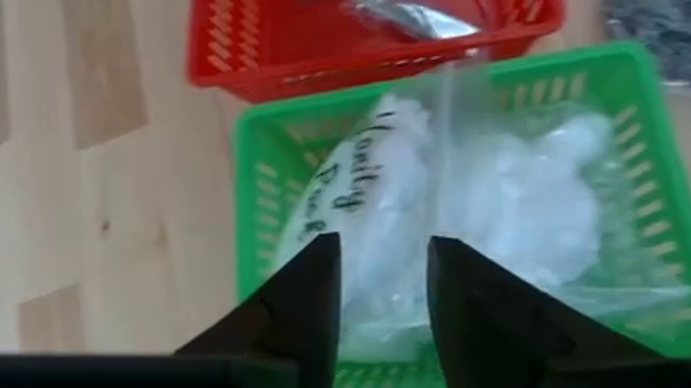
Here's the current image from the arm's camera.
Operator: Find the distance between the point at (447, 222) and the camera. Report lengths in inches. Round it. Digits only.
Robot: 6
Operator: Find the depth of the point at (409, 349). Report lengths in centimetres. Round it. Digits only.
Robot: 16
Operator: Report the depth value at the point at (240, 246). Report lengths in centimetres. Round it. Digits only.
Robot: 19
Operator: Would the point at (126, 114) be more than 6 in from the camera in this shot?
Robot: Yep
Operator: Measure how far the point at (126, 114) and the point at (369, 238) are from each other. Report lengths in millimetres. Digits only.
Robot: 194
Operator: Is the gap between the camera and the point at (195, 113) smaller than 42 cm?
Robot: Yep
